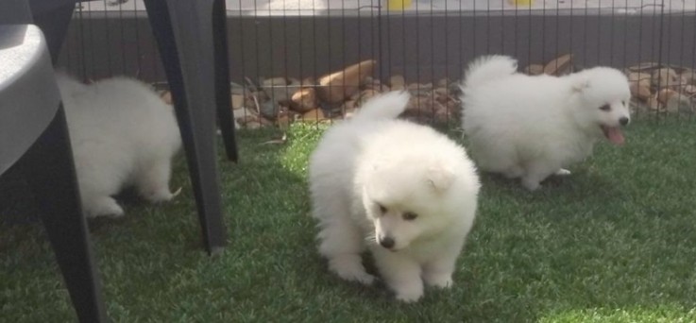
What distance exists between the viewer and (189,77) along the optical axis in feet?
9.34

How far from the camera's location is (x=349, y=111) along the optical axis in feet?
15.9

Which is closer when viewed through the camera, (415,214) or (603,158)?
(415,214)

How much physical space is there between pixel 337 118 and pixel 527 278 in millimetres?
2110

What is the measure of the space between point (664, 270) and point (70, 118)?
5.66 ft

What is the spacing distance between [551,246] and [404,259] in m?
0.54

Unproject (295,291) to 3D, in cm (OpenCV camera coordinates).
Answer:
(-13, 32, 272)

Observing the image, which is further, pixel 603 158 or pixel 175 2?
pixel 603 158

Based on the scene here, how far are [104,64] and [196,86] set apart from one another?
2345mm

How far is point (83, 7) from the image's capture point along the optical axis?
5.11 metres

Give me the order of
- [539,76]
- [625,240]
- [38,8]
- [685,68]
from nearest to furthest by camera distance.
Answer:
[38,8]
[625,240]
[539,76]
[685,68]

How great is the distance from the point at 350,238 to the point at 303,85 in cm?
230

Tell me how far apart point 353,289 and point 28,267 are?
0.87m

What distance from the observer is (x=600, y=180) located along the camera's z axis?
3.80 m

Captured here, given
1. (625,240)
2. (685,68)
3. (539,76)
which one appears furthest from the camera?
(685,68)

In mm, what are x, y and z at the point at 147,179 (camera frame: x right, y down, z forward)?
(-632, 58, 3459)

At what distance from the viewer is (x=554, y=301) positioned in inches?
106

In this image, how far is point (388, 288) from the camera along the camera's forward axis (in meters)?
2.78

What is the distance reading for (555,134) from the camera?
376 centimetres

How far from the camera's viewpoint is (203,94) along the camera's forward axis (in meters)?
2.90

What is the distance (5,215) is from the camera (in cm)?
333

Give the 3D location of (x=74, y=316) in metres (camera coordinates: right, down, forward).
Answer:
(-0.64, 0.36, 2.57)

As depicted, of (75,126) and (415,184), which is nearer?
(415,184)
